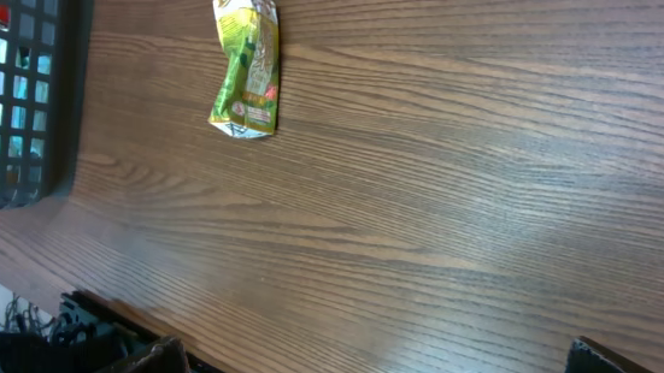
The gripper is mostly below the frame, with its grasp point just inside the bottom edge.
How far laterally do the gripper fingers have to travel to be aligned with the green packet? Use centimeters. Answer: left by 12.5 centimeters
Find the distance between the green packet and the camera. Use centimeters. Answer: around 37.2 centimeters
